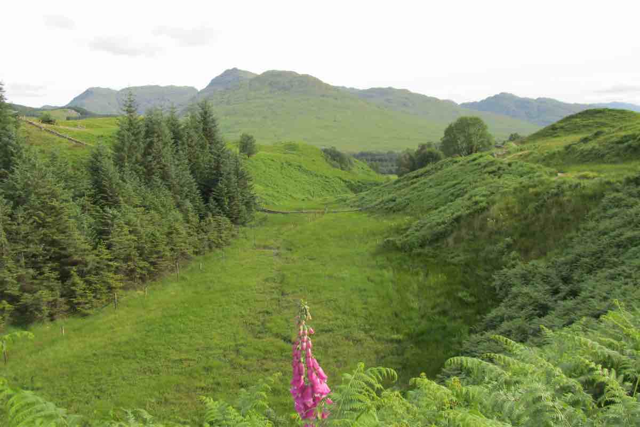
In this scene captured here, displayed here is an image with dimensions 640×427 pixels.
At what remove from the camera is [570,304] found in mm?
11289

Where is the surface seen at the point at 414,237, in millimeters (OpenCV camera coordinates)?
(7493, 1932, 26688)

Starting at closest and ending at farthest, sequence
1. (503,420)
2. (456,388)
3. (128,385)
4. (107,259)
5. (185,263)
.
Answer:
1. (503,420)
2. (456,388)
3. (128,385)
4. (107,259)
5. (185,263)

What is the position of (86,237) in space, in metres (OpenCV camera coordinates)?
(-15.87, 1.65, 22.75)

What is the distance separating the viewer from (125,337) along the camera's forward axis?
18328 mm

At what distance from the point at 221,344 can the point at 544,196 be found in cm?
2080

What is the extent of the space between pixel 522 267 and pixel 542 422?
1395 cm

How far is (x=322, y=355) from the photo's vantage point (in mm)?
15391

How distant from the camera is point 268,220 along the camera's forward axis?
47.2 metres

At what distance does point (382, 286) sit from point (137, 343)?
14353mm

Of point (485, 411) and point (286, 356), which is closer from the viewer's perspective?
point (485, 411)

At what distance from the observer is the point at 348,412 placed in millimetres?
5172

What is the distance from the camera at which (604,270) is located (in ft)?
40.4

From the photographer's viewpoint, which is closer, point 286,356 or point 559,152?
point 286,356

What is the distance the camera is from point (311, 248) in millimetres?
32000

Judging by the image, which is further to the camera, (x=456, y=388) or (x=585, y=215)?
(x=585, y=215)

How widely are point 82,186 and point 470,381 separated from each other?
29452 mm

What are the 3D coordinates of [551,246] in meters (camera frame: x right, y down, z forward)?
(11.65, 1.65, 16.86)

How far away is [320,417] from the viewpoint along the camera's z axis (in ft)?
18.3

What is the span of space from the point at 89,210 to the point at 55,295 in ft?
25.8

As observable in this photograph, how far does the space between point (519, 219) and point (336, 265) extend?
42.7ft

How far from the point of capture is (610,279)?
1162 centimetres

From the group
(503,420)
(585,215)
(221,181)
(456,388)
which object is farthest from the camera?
(221,181)
